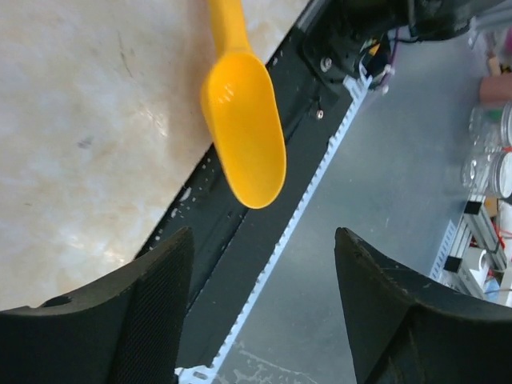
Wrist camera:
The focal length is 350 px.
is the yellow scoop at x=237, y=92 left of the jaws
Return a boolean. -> true
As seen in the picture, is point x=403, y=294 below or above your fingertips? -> below
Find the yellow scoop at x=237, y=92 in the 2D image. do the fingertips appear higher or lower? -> lower
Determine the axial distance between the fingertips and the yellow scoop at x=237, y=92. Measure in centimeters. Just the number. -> 16.2
